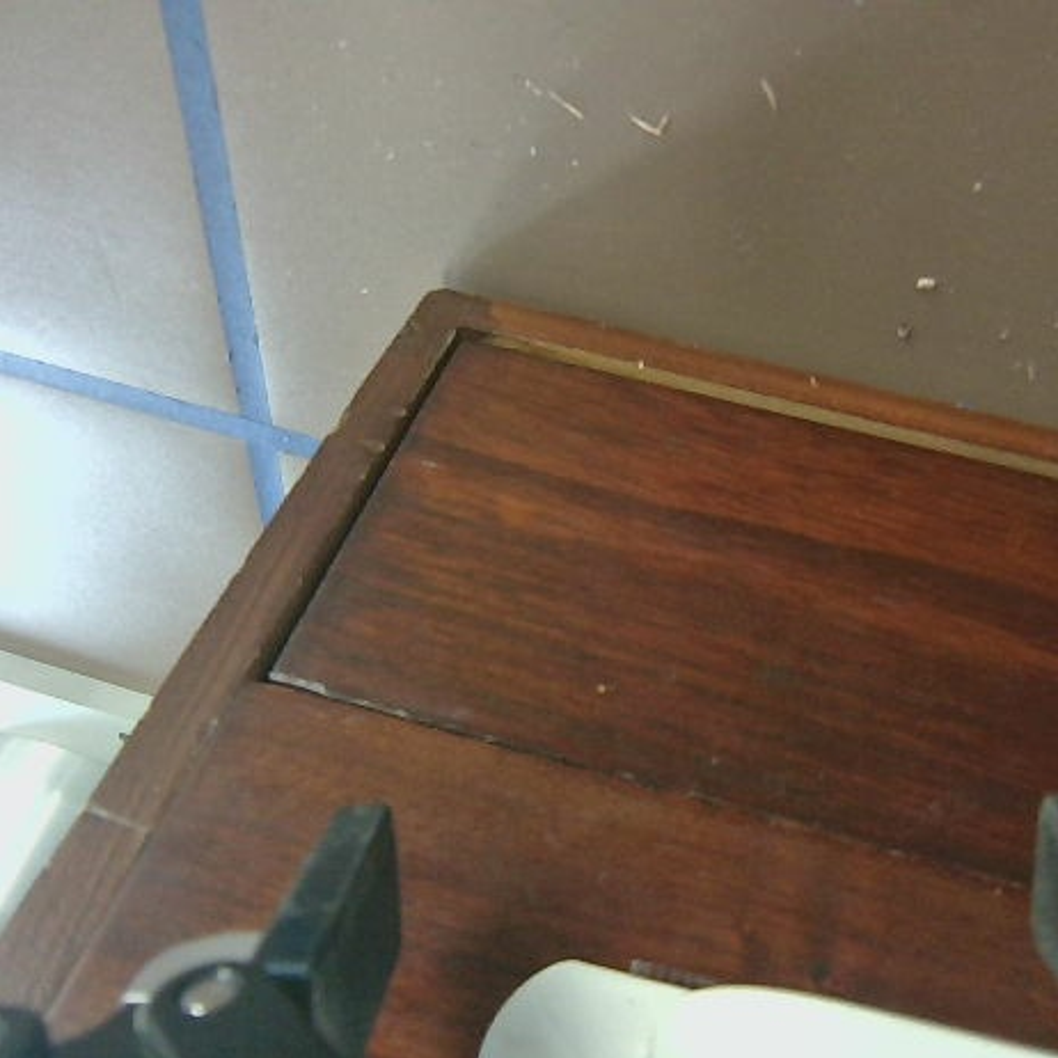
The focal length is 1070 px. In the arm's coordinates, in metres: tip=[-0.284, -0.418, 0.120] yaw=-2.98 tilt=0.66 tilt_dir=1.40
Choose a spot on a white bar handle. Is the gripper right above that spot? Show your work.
White bar handle: pixel (656, 1045)
Where the gripper would land: (832, 318)
Error right in the picture ≈ -0.002 m
Error up in the picture ≈ -0.018 m
Picture right, in the arm's axes = (cos(yaw), sin(yaw)) = (cos(-2.98), sin(-2.98)) = (-0.987, -0.161)
Picture up, in the arm's axes = (-sin(yaw), cos(yaw)) = (0.161, -0.987)
Move = error right × picture right + error up × picture up = -0.002 × (-0.987, -0.161) + (-0.018) × (0.161, -0.987) = (-0.001, 0.018) m
New position = tip + move = (-0.284, -0.418) + (-0.001, 0.018) = (-0.285, -0.400) m
Distance to move = √((-0.001)² + 0.018²) = 0.018 m
Lined up (within 0.02 m)? 0.018 < 0.02, so yes
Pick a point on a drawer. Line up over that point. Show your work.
Drawer: pixel (804, 640)
Where the gripper would land: (832, 318)
Error right in the picture ≈ 0.008 m (measured parallel to the ground, though from here the point appears left of the landing spot)
Error up in the picture ≈ -0.018 m
Picture right, in the arm's axes = (cos(yaw), sin(yaw)) = (cos(-2.98), sin(-2.98)) = (-0.987, -0.161)
Picture up, in the arm's axes = (-sin(yaw), cos(yaw)) = (0.161, -0.987)
Move = error right × picture right + error up × picture up = 0.008 × (-0.987, -0.161) + (-0.018) × (0.161, -0.987) = (-0.011, 0.016) m
New position = tip + move = (-0.284, -0.418) + (-0.011, 0.016) = (-0.295, -0.402) m
Distance to move = √((-0.011)² + 0.016²) = 0.019 m
Lined up before the move (within 0.02 m)? 0.019 < 0.02, so yes
